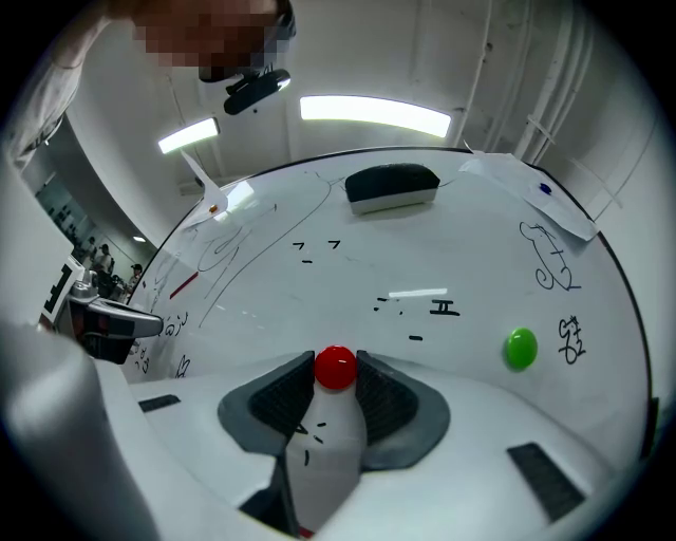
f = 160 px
Prompt: Is it the case that point <446, 191> is closer to the camera than point <242, 358>? Return a boolean.
Response: False

Prompt: Is it the case that point <260, 281> is closer to the camera than the red magnet at <338, 368>? Return a boolean.
Response: False

Prompt: Is it the case that point <304, 405> is closer to the camera than point <376, 236>? Return a boolean.
Response: True

Prompt: dist the red magnet at <338, 368> to point <304, 405>?
Response: 1.4 inches.

Prompt: Give me the range from the camera to point <412, 310>.
Response: 4.5 inches.

Prompt: I'd like the distance from the camera to point <433, 370>.
Response: 3.8 inches.

Prompt: distance from point <433, 370> to point <446, 191>?
Response: 8.8 inches.

